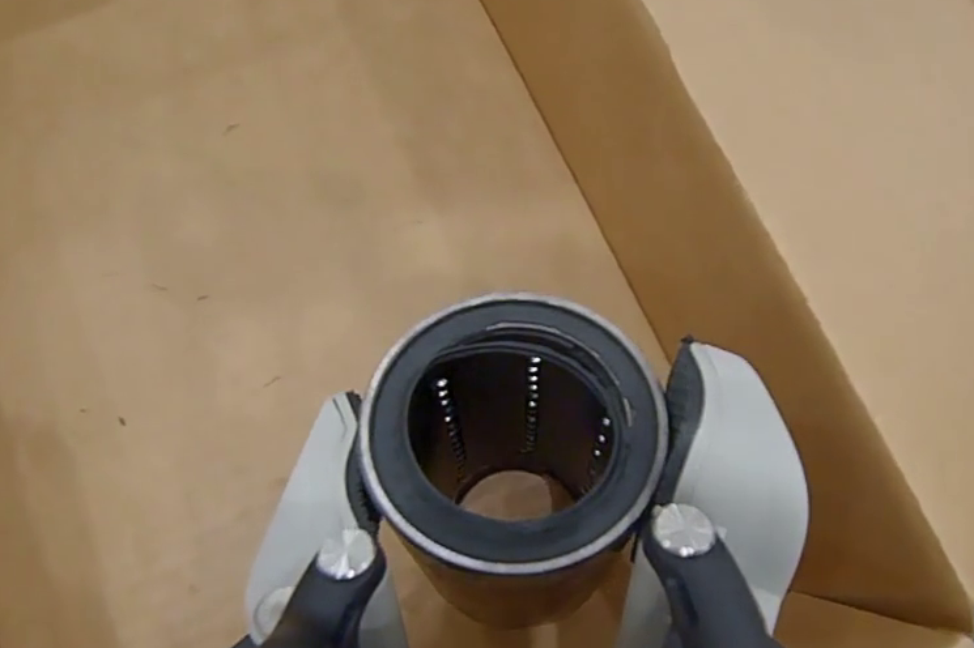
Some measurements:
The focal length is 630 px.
Prompt: Planning a pinch grasp: is the black bearing sleeve narrower than the 29 mm finger gap? Return JSON.
Response: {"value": false}

Prompt: Depth estimate for the black bearing sleeve, please. Answer in millimeters. Return JSON.
Response: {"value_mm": 98}

